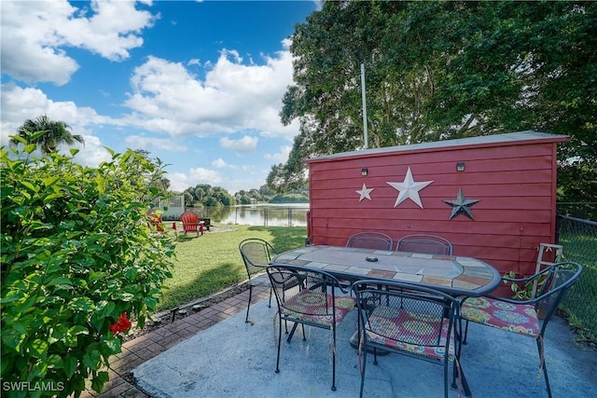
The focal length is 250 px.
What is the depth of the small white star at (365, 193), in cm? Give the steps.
Edges: (355, 191), (372, 191)
Actual size ≈ 24.9 cm
Apparent size = 372 − 355 = 17 px
Depth = focal length × actual size ÷ apparent size = 250 × 24.9 ÷ 17 = 366.2 cm
